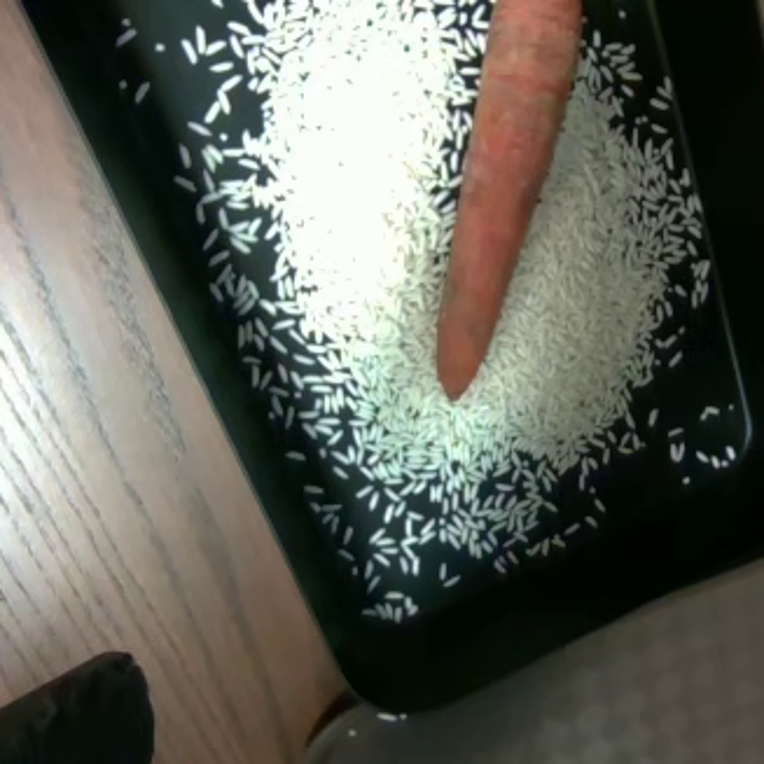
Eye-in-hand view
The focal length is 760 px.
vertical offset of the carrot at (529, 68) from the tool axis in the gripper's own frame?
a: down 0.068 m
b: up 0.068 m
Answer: b
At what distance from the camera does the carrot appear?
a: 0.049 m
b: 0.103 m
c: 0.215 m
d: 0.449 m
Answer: c
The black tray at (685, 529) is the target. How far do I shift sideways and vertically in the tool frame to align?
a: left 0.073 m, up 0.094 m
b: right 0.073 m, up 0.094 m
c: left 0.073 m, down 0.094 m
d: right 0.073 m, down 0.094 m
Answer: d
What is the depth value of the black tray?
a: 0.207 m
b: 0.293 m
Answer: b
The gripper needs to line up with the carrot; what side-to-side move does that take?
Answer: Right 0.009 m
